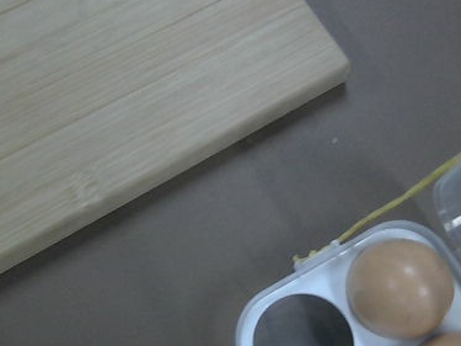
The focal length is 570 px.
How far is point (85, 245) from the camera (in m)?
0.269
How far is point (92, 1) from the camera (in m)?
0.282
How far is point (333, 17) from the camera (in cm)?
31.2
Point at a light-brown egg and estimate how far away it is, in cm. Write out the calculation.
Pixel: (400, 281)
Opposite edges: (347, 288), (453, 288)
Span in pixels = 453 − 347 = 106 px
True span ≈ 4.2 cm
Distance = focal length × true span / span in pixels = 570 × 4.2 / 106 = 22.6 cm
